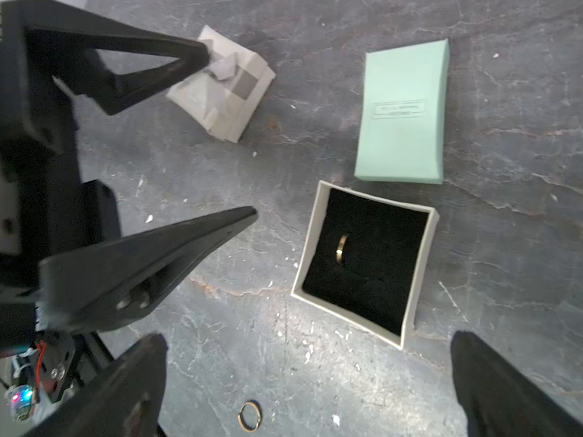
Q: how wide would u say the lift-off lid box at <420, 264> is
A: 7.5 centimeters wide.
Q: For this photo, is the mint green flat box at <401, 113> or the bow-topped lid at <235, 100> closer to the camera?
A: The mint green flat box is the nearer one.
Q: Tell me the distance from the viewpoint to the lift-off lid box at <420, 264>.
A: Depth: 16.9 centimeters.
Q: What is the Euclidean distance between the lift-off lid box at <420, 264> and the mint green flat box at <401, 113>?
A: Somewhere around 8.4 centimeters.
